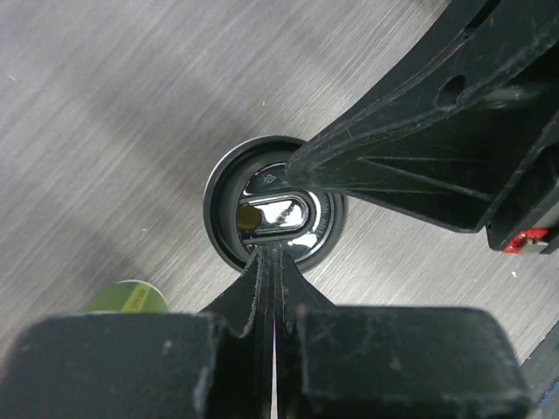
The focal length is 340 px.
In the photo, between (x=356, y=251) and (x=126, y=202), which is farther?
(x=356, y=251)

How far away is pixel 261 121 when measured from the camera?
311 millimetres

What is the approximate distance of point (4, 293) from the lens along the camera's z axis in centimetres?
28.3

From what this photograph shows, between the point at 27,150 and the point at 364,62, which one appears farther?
the point at 364,62

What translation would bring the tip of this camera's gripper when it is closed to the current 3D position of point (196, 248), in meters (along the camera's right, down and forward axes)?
(-0.073, 0.015, 0.163)

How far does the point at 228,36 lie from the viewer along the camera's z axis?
29.6 centimetres

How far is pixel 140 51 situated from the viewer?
28.2 cm

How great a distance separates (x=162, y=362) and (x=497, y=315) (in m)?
0.466

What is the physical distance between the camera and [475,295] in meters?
0.388

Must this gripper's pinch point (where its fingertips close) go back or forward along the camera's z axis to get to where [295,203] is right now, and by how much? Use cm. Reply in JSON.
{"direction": "forward", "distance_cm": 5.1}

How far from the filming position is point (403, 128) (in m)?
0.104

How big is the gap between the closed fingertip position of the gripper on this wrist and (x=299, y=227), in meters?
0.058

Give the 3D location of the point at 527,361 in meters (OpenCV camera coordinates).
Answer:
(0.305, 0.185, 0.418)

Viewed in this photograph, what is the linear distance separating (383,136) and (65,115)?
0.271 metres

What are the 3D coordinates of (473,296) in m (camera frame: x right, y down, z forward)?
(0.220, 0.097, 0.387)

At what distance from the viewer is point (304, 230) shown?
7.99 inches

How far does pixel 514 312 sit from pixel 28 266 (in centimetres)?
51.0

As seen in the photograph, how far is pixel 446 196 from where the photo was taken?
138mm

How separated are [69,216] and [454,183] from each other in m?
0.291

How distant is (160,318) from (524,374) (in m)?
0.532

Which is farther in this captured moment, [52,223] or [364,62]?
[364,62]

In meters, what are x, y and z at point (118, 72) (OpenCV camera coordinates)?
(-0.134, -0.114, 0.281)

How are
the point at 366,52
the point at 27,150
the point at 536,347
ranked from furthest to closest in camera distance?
1. the point at 536,347
2. the point at 366,52
3. the point at 27,150

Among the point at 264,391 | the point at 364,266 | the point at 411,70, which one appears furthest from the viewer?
the point at 364,266

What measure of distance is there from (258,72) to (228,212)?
17.0 centimetres

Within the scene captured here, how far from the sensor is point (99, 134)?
0.283m

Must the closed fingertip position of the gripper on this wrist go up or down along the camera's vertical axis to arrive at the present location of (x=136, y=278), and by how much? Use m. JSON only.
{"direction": "down", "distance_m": 0.042}
